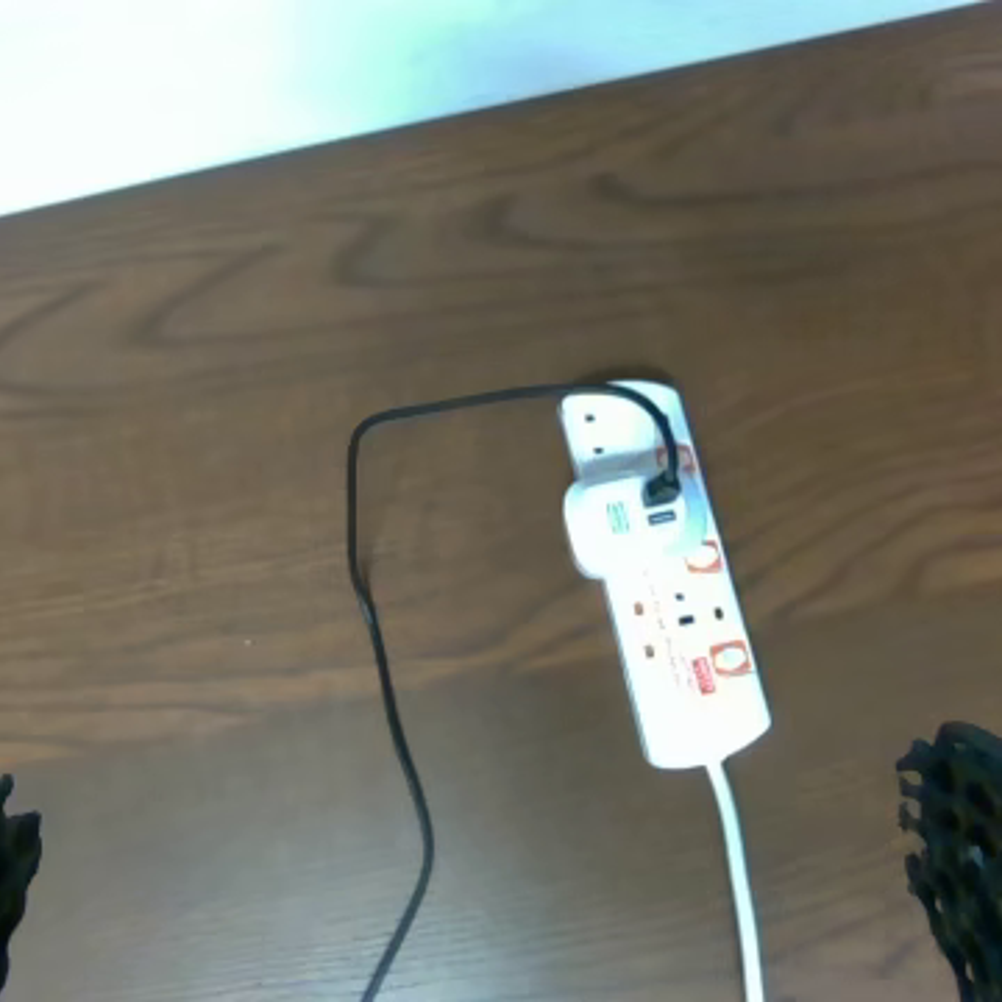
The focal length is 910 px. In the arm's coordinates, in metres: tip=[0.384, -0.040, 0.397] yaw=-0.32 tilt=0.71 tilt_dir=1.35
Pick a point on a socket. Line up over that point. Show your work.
Socket: at (672, 594)
Where the gripper would land: (498, 772)
Gap right in the image ≈ 0.092 m
Gap up in the image ≈ 0.089 m
Image right, in the arm's axes = (cos(yaw), sin(yaw)) = (cos(-0.32), sin(-0.32)) = (0.949, -0.315)
Image up, in the arm's axes = (-sin(yaw), cos(yaw)) = (0.315, 0.949)
Move = gap right * image right + gap up * image up = 0.092 * (0.949, -0.315) + 0.089 * (0.315, 0.949) = (0.115, 0.055) m
Goal = tip + move = (0.384, -0.040) + (0.115, 0.055) = (0.499, 0.015) m
Length of the move = sqrt(0.115^2 + 0.055^2) = 0.127 m
Lined up to begin with (within 0.02 m)? 0.127 >= 0.02, so no
